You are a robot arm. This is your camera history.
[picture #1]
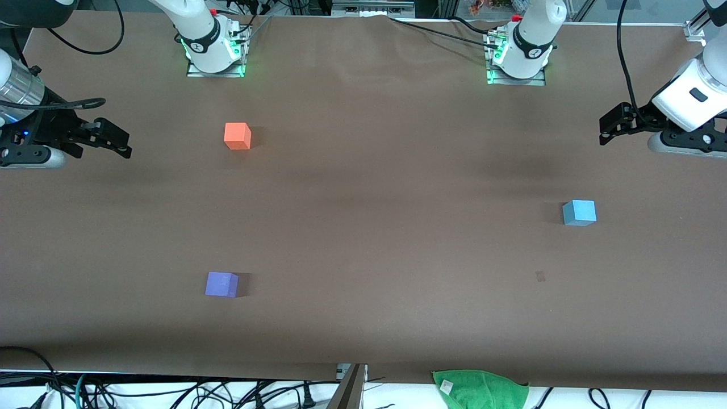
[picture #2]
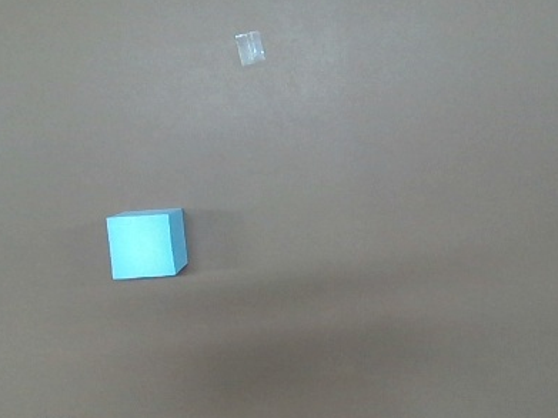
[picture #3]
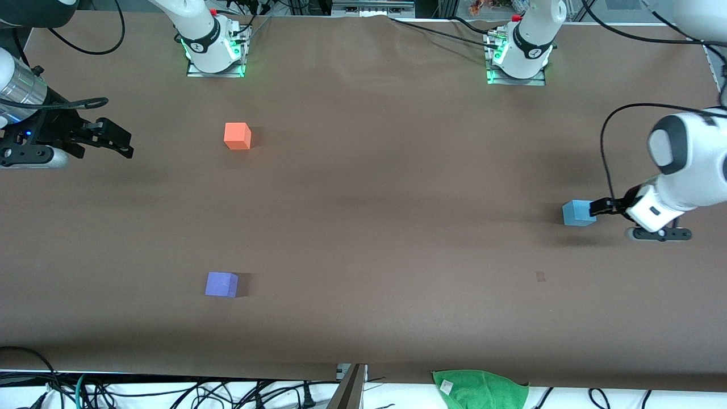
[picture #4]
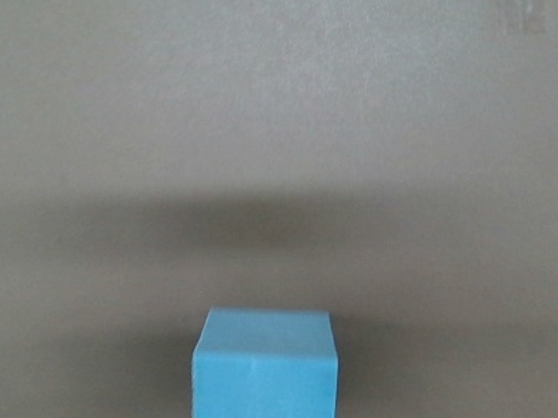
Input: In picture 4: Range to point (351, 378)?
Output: About 28.6cm from the camera.
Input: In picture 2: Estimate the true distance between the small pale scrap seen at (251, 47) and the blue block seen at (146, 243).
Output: About 21.7cm.
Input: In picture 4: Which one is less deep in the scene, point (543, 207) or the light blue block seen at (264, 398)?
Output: It's the light blue block seen at (264, 398).
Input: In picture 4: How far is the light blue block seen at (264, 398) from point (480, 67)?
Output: It comes to 17.9cm.
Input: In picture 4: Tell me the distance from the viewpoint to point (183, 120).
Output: I'd estimate 26.4cm.
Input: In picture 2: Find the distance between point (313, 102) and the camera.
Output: I'd estimate 55.5cm.
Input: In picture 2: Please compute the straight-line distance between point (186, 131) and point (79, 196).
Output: I'd say 13.1cm.
